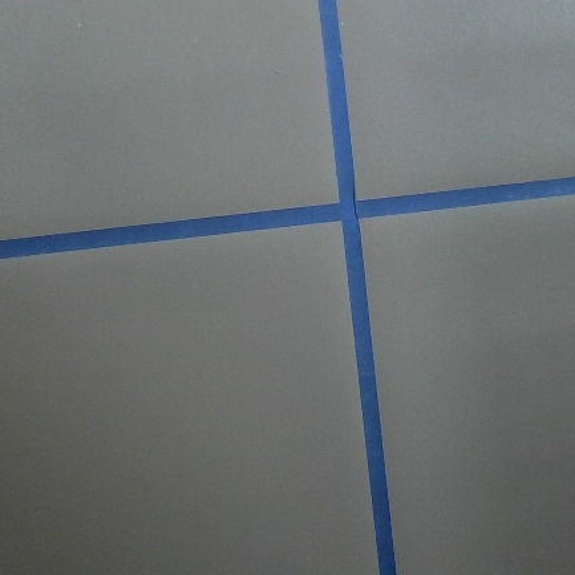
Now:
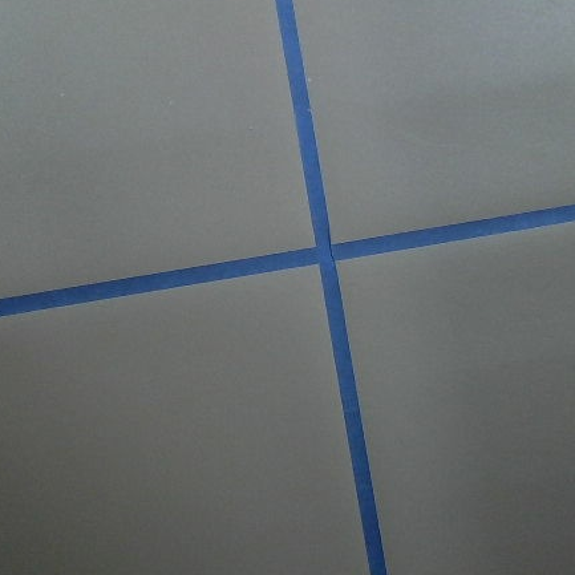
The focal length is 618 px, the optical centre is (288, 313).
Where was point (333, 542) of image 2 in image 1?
[341, 508]
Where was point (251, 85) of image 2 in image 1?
[281, 26]
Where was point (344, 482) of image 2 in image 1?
[355, 448]
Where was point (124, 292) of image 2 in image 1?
[136, 240]
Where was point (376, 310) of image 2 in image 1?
[398, 272]
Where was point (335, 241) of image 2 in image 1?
[360, 197]
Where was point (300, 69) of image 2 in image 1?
[334, 12]
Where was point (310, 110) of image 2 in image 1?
[341, 57]
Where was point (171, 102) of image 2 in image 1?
[195, 40]
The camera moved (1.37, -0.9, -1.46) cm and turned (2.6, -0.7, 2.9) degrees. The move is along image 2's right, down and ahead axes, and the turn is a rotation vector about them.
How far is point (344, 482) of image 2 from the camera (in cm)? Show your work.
Same point in image 1: (355, 448)
Lens distortion: small
With the camera's turn undone = (355, 448) rotated by (-2.6, 0.7, -2.9) degrees = (371, 474)
Disparity in x = 371 − 344 = 27 px
Pixels from centre = 371 − 288 = 83 px
Depth = (focal length × move right − pixels from centre × move ahead) ÷ disparity = (618 × 1.37 − 83 × (-1.46)) ÷ 27 = (846.66 − (-121.18)) ÷ 27 = 967.84 ÷ 27 = 35.8 cm
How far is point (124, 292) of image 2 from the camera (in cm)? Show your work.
Same point in image 1: (136, 240)
Lens distortion: small
With the camera's turn undone = (136, 240) rotated by (-2.6, 0.7, -2.9) degrees = (142, 276)
Disparity in x = 142 − 124 = 18 px
Pixels from centre = 142 − 288 = -146 px
Depth = (focal length × move right − pixels from centre × move ahead) ÷ disparity = (618 × 1.37 − (-146) × (-1.46)) ÷ 18 = (846.66 − 213.16) ÷ 18 = 633.5 ÷ 18 = 35.2 cm
